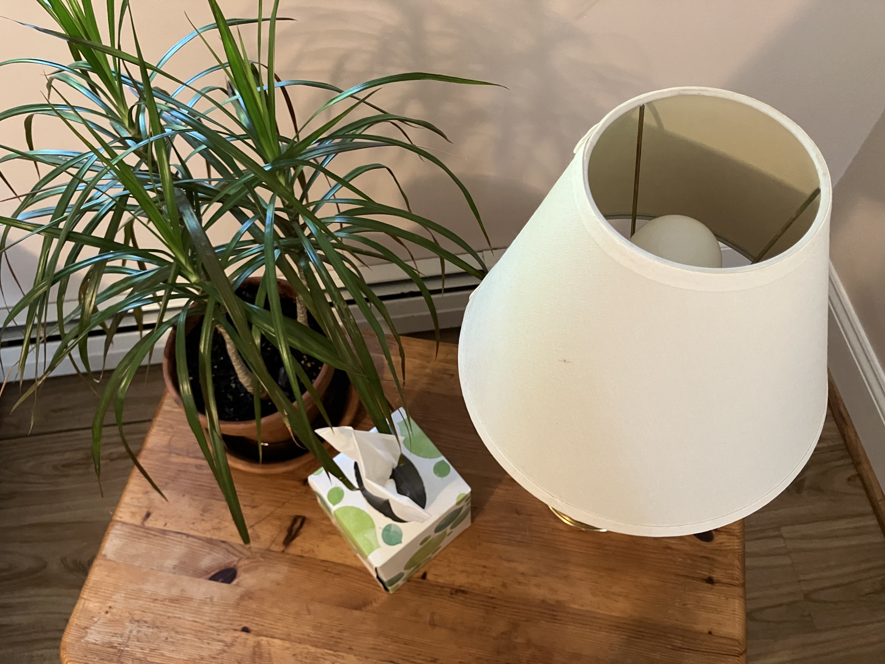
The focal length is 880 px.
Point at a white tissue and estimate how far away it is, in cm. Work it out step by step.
Position in the image: (375, 466)
Edges: (342, 427), (422, 522)
Apparent span = √((422 − 342)² + (522 − 427)²) = 124 px
Real span ≈ 10.9 cm
Distance from the camera = focal length × real span / apparent span = 880 × 10.9 / 124 = 77.4 cm
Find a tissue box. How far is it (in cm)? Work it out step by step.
Position in the image: (380, 521)
Edges: (352, 546), (451, 466)
Apparent span = √((451 − 352)² + (546 − 466)²) = 127 px
Real span ≈ 11.5 cm
Distance from the camera = focal length × real span / apparent span = 880 × 11.5 / 127 = 79.7 cm
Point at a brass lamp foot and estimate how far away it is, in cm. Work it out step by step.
Position in the image: (575, 522)
Edges: (547, 506), (606, 532)
Apparent span = √((606 − 547)² + (532 − 506)²) = 64 px
Real span ≈ 6.4 cm
Distance from the camera = focal length × real span / apparent span = 880 × 6.4 / 64 = 88.0 cm
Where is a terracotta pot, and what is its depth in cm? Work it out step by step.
Position in the image: (248, 426)
Edges: (163, 351), (315, 415)
Apparent span = √((315 − 163)² + (415 − 351)²) = 165 px
Real span ≈ 15.9 cm
Distance from the camera = focal length × real span / apparent span = 880 × 15.9 / 165 = 84.8 cm
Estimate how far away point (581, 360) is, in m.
0.54
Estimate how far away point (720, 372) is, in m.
0.53
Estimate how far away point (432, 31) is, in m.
0.92
